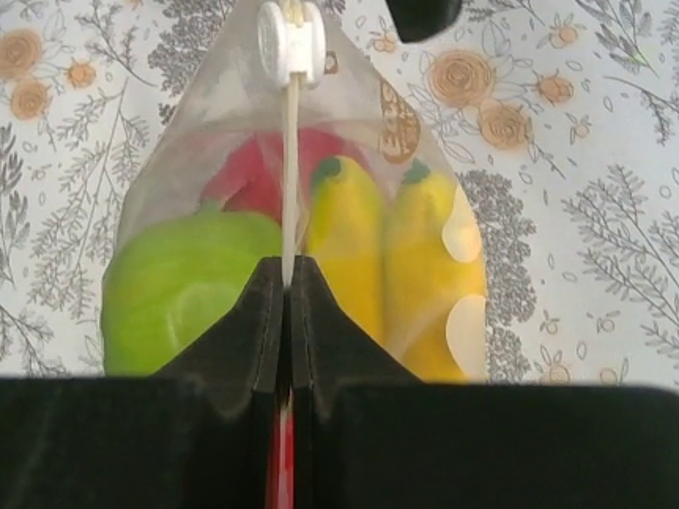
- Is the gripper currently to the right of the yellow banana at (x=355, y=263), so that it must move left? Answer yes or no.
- No.
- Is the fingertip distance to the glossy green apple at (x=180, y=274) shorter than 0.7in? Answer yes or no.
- No.
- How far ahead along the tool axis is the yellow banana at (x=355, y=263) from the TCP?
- About 1.7cm.
